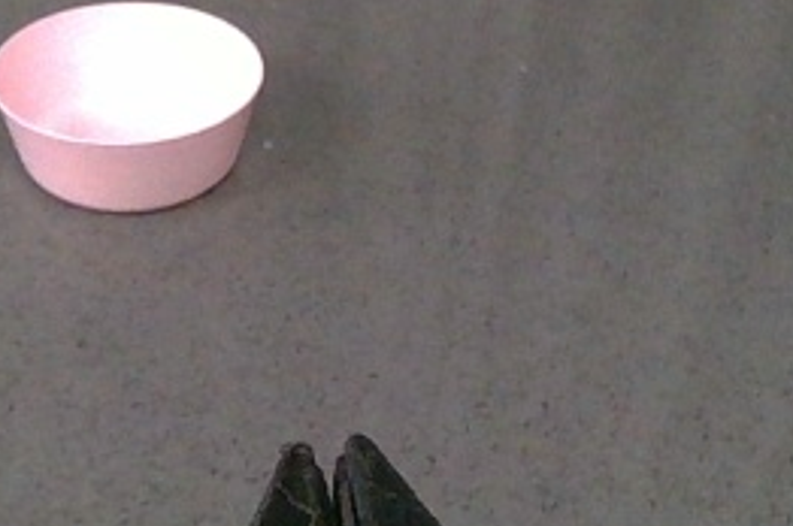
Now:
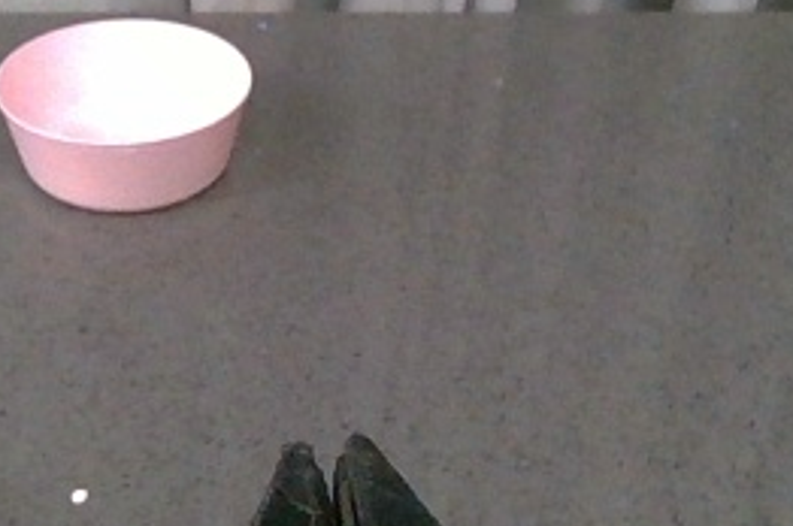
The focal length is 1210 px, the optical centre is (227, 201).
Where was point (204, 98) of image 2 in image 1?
[212, 92]
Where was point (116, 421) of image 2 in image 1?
[116, 448]
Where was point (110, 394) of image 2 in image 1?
[110, 417]
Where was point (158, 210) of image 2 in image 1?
[162, 210]
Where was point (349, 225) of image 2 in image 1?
[364, 228]
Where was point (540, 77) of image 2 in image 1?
[565, 64]
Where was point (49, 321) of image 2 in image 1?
[46, 334]
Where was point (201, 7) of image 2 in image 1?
out of view
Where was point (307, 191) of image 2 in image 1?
[320, 190]
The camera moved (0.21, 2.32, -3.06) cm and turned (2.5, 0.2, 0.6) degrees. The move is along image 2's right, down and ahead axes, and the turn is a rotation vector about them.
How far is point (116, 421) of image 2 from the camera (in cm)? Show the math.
Match in image 1: (116, 448)
Lens distortion: small
Corrected for the turn = (116, 448) rotated by (-2.5, -0.2, -0.6) degrees = (114, 505)
Disparity in y = 505 - 421 = 84 px
Pixels from centre = 505 - 201 = 304 px
Depth = (focal length × move down - pixels from centre × move ahead) / disparity = (1210 × 2.32 - 304 × (-3.06)) / 84 = (2807.2 - (-930.24)) / 84 = 3737.44 / 84 = 44.5 cm
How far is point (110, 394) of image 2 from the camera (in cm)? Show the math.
Match in image 1: (110, 417)
Lens distortion: small
Corrected for the turn = (110, 417) rotated by (-2.5, -0.2, -0.6) degrees = (107, 473)
Disparity in y = 473 - 394 = 79 px
Pixels from centre = 473 - 201 = 272 px
Depth = (focal length × move down - pixels from centre × move ahead) / disparity = (1210 × 2.32 - 272 × (-3.06)) / 79 = (2807.2 - (-832.32)) / 79 = 3639.52 / 79 = 46.1 cm
